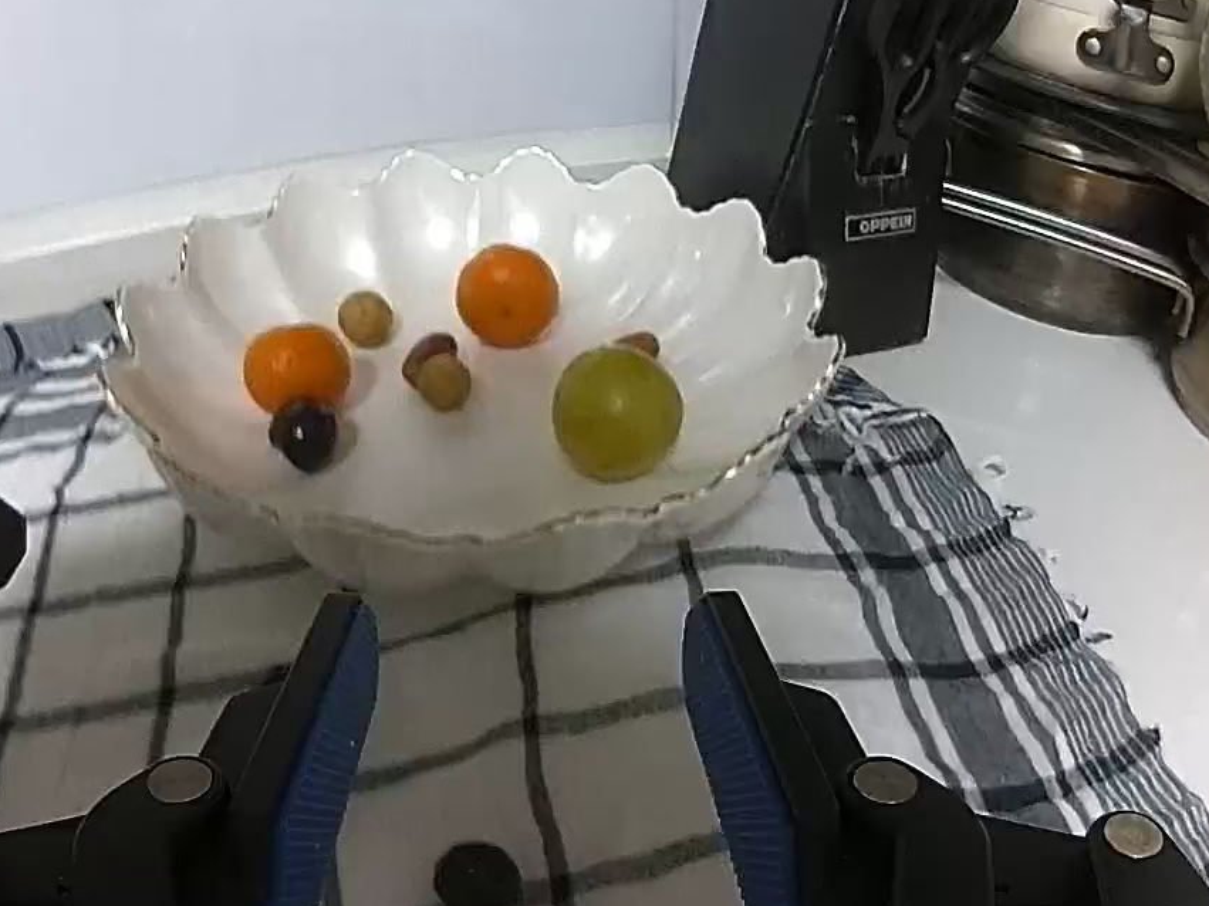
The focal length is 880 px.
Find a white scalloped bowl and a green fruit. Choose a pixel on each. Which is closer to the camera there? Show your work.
White scalloped bowl: pixel (746, 269), depth ≈ 37.8 cm
Green fruit: pixel (618, 413), depth ≈ 31.0 cm
Compare the depths: 31.0 < 37.8
Answer: green fruit
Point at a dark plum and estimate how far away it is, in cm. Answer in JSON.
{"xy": [306, 435], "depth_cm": 32.9}
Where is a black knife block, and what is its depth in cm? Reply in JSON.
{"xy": [846, 84], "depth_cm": 34.2}
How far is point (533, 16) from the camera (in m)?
0.47
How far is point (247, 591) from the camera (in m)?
0.30
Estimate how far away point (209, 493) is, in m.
0.24
